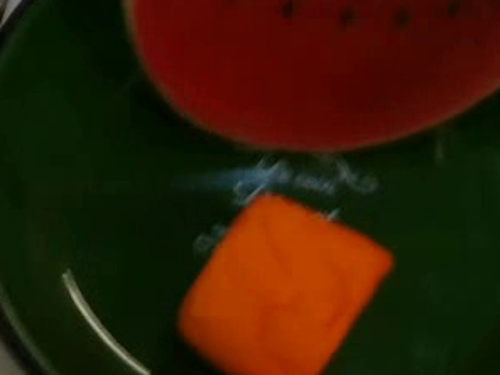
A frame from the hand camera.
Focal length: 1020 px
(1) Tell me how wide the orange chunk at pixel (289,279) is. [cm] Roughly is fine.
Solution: 5
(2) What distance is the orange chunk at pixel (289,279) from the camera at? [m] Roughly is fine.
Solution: 0.31
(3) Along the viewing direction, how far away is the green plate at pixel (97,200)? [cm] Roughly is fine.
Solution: 38
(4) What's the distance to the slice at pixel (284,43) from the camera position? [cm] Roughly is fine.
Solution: 34
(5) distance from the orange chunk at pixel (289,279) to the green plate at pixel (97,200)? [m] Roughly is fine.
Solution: 0.09
